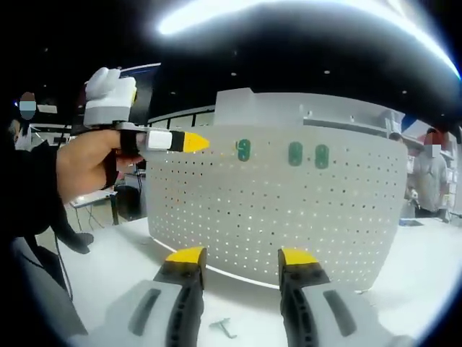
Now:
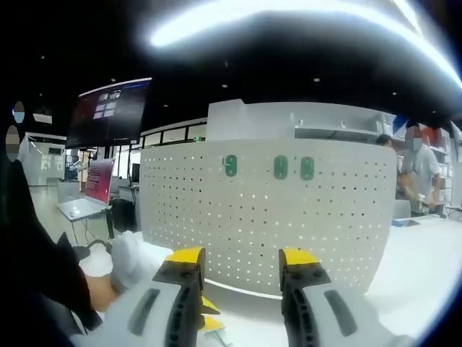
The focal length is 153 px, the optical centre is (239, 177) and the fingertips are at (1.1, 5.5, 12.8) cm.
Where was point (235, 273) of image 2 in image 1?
[243, 262]
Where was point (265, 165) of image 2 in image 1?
[279, 150]
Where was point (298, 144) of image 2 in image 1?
[313, 131]
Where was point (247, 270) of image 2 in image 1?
[255, 259]
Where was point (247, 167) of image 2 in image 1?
[261, 152]
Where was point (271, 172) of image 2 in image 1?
[286, 158]
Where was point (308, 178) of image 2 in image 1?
[322, 167]
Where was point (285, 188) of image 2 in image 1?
[299, 175]
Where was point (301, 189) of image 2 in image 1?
[315, 177]
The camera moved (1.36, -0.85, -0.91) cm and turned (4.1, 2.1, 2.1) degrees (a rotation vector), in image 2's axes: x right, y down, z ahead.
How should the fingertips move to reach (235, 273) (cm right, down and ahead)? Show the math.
In image 1: (243, 262)
Lens distortion: too large to triangulate
Estimated depth ≈ 31.6 cm
Right of the camera ≈ -1.0 cm
Down from the camera ≈ 23.2 cm
Offset = (right, down, depth) − fingertips = (-1.0, 23.2, 31.6) − (1.1, 5.5, 12.8) = (-2.1, 17.7, 18.8) cm
Between the fingers? no
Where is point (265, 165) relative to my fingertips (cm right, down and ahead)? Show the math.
In image 1: (279, 150)
Lens distortion: small
With the camera's turn undone = (279, 150) rotated by (-4.1, -2.1, -2.1) degrees = (272, 160)
Shift in x = 272 − 265 = 7 px, too small to triangulate
Estimated depth ≈ 29.6 cm
Right of the camera = (x − centre x) × depth ÷ focal length = (265 − 239) × 29.6 ÷ 153 = 5.0 cm
Down from the camera = (y − centre y) × depth ÷ focal length = (165 − 177) × 29.6 ÷ 153 = -2.3 cm
Offset = (right, down, depth) − fingertips = (5.0, -2.3, 29.6) − (1.1, 5.5, 12.8) = (3.9, -7.8, 16.8) cm
Between the fingers? no
